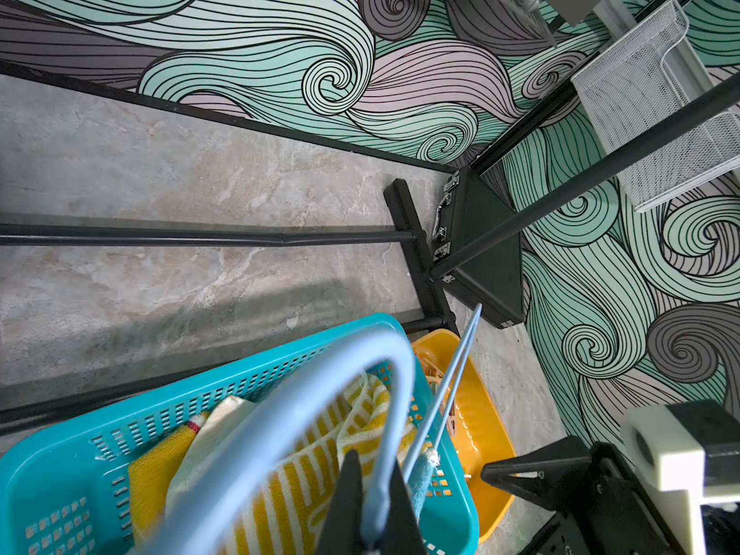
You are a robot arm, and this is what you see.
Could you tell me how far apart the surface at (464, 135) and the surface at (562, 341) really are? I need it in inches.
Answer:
Approximately 20 inches.
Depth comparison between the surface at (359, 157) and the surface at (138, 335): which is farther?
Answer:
The surface at (359, 157) is the farther one.
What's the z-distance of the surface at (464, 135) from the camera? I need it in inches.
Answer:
Around 30 inches.
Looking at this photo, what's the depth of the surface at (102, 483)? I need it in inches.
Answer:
Roughly 11 inches.
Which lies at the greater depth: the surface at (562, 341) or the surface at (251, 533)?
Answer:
It's the surface at (562, 341).
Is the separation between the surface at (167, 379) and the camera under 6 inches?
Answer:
No.
